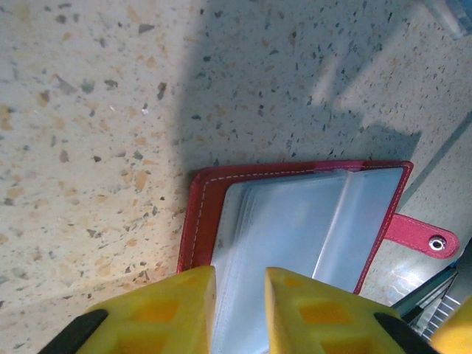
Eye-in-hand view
What's the lateral misalignment of the red card holder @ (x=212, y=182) relative to the jaws (meters)?
0.008 metres to the left.
Along the line the hand is pointing, how far ahead of the fingertips does the red card holder lie (meters)?
0.007 metres.
Q: Based on the wrist camera image, which vertical direction must the end effector shift to point directly at the red card holder?
Up.
